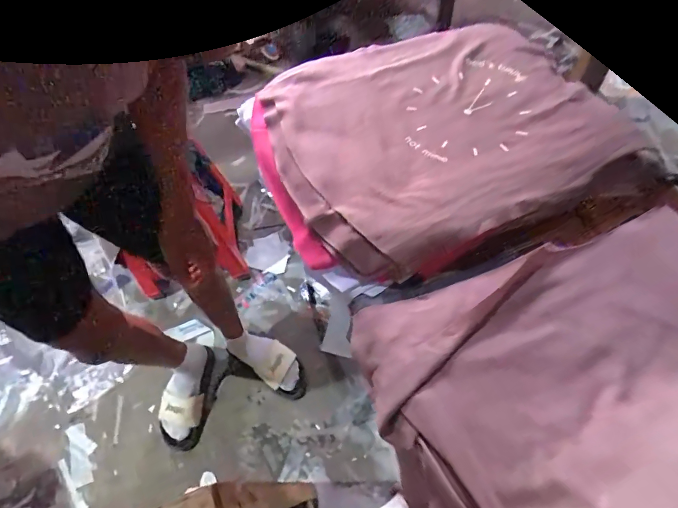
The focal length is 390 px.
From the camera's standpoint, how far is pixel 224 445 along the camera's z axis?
3.542 ft

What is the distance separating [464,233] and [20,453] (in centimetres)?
134.0

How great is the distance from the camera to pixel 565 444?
1.185ft

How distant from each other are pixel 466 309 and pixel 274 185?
29.4 centimetres

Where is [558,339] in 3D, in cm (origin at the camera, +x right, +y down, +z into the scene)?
(23.5, 9.2, 42.2)

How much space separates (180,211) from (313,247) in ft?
0.954

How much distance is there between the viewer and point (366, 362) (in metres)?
0.429

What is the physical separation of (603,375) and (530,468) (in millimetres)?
136

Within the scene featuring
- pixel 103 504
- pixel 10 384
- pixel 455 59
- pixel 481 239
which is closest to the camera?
pixel 481 239

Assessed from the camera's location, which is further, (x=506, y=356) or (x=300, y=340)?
(x=300, y=340)

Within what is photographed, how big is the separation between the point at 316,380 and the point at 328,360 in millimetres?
68

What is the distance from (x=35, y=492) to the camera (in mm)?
1048

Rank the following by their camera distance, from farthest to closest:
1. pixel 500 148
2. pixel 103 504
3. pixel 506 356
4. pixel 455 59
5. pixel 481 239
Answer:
pixel 103 504, pixel 455 59, pixel 500 148, pixel 481 239, pixel 506 356

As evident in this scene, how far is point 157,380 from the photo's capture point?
1.142 metres

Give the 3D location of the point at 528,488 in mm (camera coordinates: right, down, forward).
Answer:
(163, 202, 339)

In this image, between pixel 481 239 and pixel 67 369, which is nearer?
pixel 481 239

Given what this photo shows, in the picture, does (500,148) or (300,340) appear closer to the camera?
(500,148)

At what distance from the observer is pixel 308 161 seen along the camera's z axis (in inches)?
20.09

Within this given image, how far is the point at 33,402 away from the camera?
1.158 m

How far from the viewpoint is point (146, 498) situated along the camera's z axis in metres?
1.008

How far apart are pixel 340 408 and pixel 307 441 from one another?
0.124 metres

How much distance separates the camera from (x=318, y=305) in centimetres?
124.4

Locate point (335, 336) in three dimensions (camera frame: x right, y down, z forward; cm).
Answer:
(-0.5, 10.4, 50.0)
